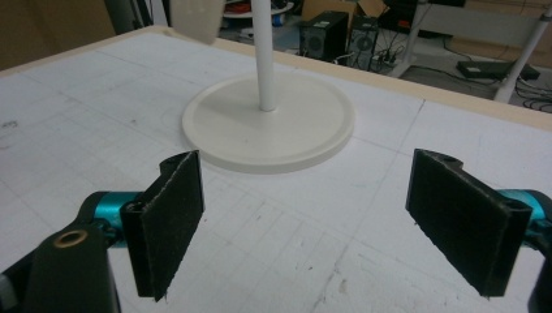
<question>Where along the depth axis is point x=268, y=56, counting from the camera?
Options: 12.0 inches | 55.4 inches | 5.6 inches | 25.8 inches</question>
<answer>12.0 inches</answer>
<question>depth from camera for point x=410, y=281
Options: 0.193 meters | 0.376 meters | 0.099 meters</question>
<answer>0.193 meters</answer>
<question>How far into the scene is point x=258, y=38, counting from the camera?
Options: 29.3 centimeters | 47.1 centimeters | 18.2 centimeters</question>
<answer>29.3 centimeters</answer>
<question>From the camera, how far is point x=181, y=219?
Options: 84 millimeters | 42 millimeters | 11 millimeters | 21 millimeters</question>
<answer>84 millimeters</answer>
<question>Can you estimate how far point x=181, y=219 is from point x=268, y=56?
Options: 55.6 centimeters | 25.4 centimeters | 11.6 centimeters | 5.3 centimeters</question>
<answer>25.4 centimeters</answer>
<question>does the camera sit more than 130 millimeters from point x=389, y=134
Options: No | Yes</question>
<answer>Yes</answer>
